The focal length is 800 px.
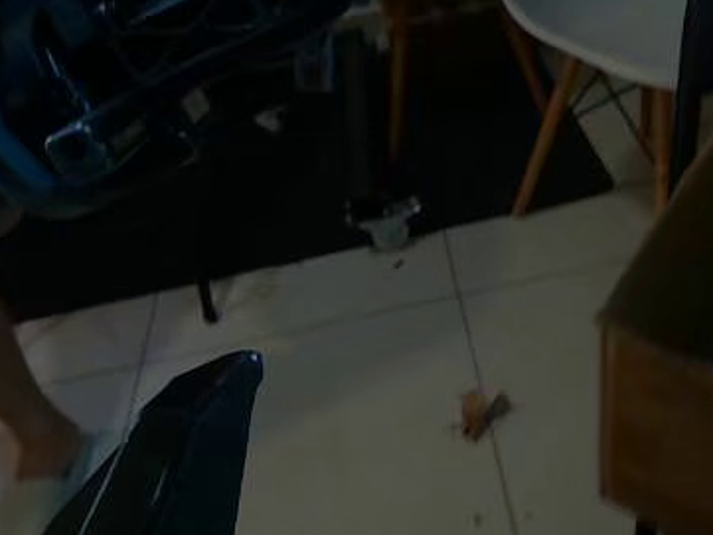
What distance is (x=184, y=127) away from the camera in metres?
0.20

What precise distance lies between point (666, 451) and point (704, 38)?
13.82 inches

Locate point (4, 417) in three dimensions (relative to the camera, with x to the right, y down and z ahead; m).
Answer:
(-0.465, 0.199, 1.114)

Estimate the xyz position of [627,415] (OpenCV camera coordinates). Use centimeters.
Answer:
(15.1, 8.3, 43.7)

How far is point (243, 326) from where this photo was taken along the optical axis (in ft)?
4.39

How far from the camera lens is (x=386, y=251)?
4.592 ft

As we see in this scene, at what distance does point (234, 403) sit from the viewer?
10.1 centimetres

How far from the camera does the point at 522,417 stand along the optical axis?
1055 millimetres

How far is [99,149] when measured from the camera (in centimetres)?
18.8

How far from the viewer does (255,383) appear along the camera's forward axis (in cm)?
11.1

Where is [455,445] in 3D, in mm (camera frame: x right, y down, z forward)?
(130, 233, 1050)

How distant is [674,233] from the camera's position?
20.10 inches

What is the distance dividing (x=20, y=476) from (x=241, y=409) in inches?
45.69

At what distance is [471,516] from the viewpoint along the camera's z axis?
3.167 feet

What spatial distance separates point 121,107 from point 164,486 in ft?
0.42

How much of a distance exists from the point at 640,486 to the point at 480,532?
500 mm
